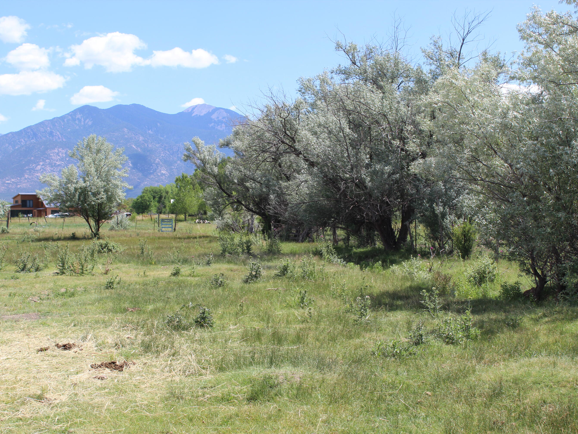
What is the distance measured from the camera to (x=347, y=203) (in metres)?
16.5

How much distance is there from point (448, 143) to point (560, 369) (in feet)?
23.3

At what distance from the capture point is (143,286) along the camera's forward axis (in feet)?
36.6

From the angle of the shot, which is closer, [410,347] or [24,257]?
[410,347]

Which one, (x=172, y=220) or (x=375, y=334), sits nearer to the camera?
(x=375, y=334)

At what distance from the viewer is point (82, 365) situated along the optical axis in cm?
514

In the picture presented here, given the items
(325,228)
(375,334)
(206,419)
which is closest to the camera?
(206,419)

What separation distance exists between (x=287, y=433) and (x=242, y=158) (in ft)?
74.1

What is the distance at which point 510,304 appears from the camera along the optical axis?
26.0 ft

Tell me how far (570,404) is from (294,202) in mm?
14242

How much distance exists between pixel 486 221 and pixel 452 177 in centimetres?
309

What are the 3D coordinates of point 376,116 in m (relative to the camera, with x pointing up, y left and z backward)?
(3.79, -3.32, -15.77)

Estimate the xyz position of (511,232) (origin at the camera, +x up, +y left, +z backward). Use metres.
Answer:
(-0.29, -4.24, -7.91)

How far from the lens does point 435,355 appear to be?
539cm

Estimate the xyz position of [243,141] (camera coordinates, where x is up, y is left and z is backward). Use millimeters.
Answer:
(4375, 2664, -24260)

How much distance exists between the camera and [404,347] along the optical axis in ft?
18.1

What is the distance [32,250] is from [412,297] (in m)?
18.4

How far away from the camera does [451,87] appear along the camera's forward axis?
12.2m

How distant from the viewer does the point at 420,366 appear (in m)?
4.98

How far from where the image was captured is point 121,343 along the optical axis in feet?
19.7

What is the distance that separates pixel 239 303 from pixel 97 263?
9005 mm

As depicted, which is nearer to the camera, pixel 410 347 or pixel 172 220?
pixel 410 347

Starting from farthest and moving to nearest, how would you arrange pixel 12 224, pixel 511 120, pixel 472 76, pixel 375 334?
1. pixel 12 224
2. pixel 472 76
3. pixel 511 120
4. pixel 375 334
